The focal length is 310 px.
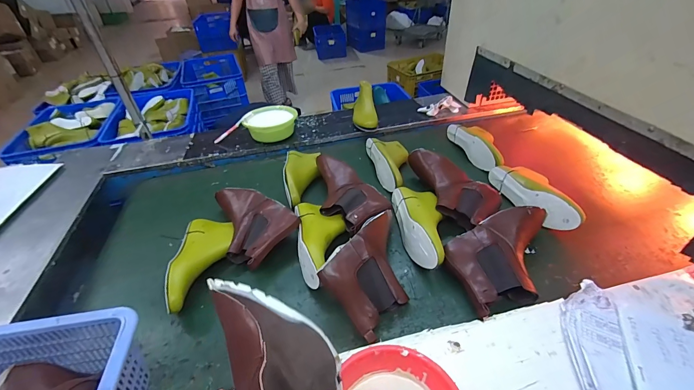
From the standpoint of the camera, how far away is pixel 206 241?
0.727 metres

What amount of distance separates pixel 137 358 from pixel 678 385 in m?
0.806

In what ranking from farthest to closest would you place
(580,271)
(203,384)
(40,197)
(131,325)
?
1. (40,197)
2. (580,271)
3. (203,384)
4. (131,325)

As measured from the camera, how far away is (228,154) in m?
1.065

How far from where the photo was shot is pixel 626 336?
52.7 cm

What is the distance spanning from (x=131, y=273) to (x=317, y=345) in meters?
0.578

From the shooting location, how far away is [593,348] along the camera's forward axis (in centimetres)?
51.4

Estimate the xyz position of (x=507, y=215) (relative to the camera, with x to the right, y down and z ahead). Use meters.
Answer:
(0.344, 0.043, 0.670)

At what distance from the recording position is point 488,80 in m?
1.097

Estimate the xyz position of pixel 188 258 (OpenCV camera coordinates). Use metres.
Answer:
(-0.342, 0.137, 0.673)

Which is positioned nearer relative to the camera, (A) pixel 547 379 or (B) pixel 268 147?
(A) pixel 547 379

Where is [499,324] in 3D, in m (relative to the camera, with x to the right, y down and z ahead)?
(0.270, 0.230, 0.554)

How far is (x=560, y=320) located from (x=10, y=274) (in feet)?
3.771

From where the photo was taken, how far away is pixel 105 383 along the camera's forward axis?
0.364 m

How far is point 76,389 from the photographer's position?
1.137 ft

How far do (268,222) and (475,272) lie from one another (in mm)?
466

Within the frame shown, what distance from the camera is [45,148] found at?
5.205ft

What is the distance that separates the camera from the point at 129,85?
2.095 meters

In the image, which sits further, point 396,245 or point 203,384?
point 396,245

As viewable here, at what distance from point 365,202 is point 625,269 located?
0.578m

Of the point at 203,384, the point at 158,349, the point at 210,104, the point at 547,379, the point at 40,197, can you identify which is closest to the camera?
the point at 547,379

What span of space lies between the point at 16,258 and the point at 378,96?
1.702 metres
